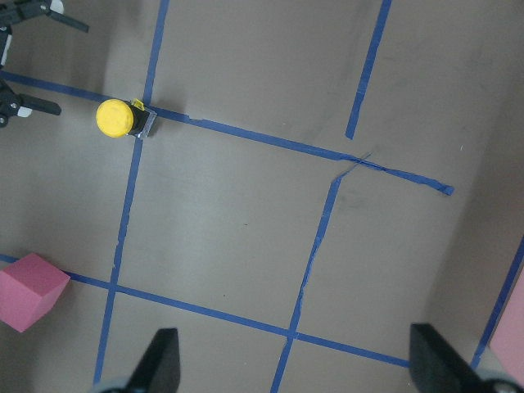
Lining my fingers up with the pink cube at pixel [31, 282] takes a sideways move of 30 centimeters left.
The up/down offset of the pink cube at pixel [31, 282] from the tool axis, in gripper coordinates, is 8 centimeters down.
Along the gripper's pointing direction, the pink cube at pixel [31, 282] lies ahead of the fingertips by 29 centimeters.
